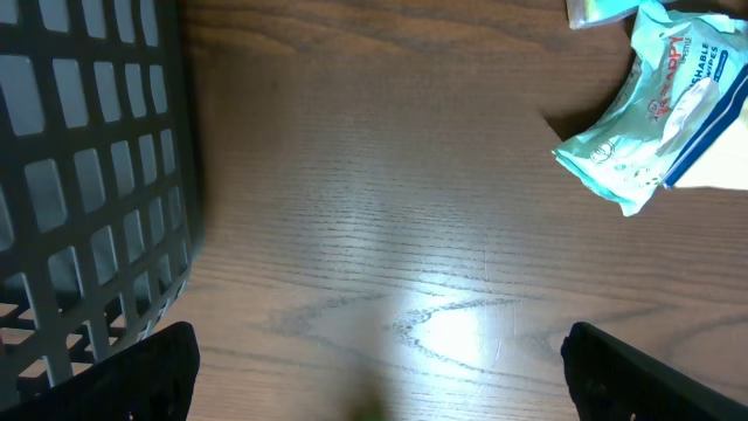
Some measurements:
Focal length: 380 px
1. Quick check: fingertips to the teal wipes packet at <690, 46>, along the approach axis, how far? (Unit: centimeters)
14.5cm
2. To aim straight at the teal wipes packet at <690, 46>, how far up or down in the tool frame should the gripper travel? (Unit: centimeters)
up: 6.3cm
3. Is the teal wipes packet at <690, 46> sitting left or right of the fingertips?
right
